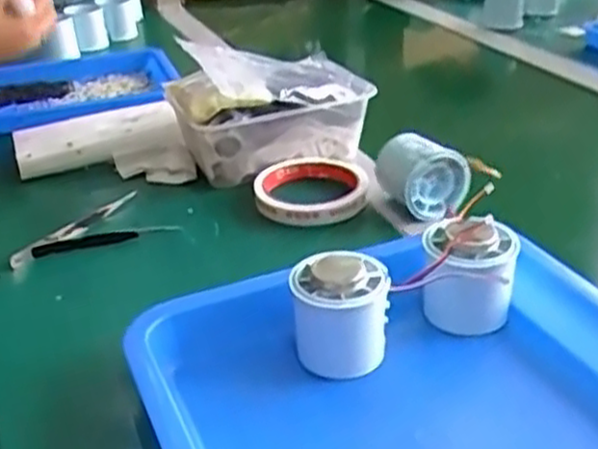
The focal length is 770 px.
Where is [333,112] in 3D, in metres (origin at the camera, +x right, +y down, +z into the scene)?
(0.029, -0.096, 0.656)

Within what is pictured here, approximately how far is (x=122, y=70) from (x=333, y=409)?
0.582m

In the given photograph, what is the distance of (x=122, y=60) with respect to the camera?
90.9 cm

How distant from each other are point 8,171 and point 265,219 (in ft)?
0.827

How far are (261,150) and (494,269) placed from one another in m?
0.266

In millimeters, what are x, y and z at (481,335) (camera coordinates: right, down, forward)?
(109, 67, 465)

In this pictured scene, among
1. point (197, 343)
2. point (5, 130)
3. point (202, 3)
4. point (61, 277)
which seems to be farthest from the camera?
point (202, 3)

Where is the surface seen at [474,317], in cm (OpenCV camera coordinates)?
(10.4, 5.5, 45.9)

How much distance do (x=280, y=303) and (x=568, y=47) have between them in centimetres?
71.1

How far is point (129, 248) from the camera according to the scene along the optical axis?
0.580 m

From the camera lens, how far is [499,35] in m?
1.009

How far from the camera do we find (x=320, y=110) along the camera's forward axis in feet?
2.135

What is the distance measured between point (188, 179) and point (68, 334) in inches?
6.63

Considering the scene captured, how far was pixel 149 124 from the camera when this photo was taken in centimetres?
71.4

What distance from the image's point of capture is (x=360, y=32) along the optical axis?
1358 mm

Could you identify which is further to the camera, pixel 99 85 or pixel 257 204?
pixel 99 85

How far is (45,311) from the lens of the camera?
22.58 inches

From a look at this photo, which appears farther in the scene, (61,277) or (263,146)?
(263,146)

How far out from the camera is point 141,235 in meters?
0.576

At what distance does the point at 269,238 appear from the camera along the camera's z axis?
1.984 ft

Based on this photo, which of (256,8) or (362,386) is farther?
(256,8)

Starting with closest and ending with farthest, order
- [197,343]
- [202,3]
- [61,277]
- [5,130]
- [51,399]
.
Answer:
[197,343] → [61,277] → [51,399] → [5,130] → [202,3]

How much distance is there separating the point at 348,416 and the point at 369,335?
0.252ft
